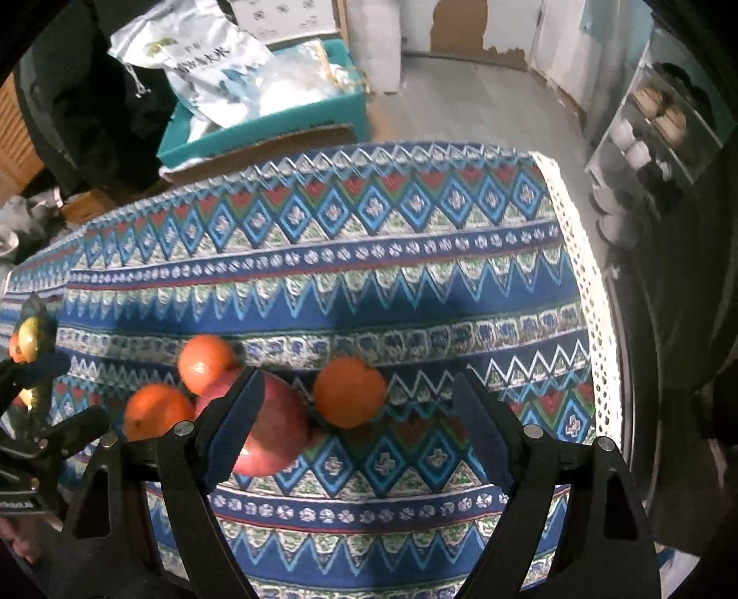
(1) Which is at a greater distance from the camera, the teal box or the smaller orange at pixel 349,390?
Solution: The teal box.
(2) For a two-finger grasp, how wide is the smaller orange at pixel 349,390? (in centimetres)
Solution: 4.4 centimeters.
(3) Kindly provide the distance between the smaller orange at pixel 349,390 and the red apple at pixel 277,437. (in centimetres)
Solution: 5.1 centimeters.
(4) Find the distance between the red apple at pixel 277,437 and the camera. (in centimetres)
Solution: 14.1 centimeters.
